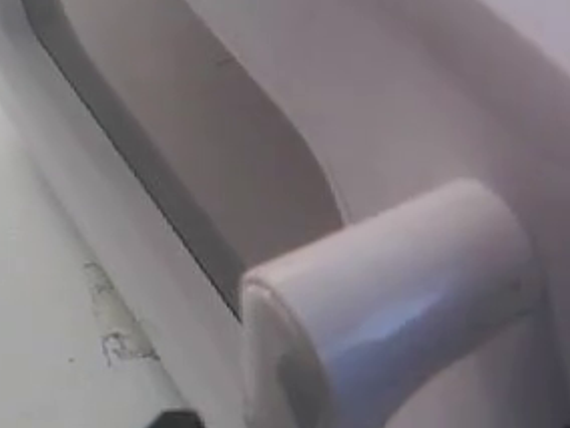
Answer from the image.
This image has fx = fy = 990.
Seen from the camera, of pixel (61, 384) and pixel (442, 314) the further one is pixel (61, 384).
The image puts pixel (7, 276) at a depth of 40 centimetres.
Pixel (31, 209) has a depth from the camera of 42 centimetres.
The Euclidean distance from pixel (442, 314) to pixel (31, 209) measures 34 centimetres.
